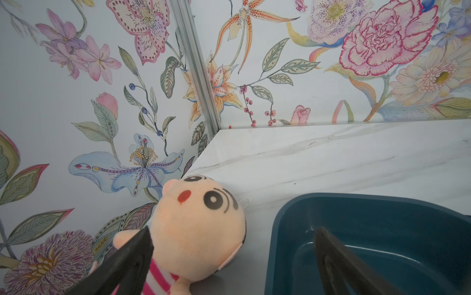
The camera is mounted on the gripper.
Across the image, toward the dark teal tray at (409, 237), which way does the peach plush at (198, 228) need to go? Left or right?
right
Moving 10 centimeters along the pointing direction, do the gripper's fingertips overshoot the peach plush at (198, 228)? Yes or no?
yes
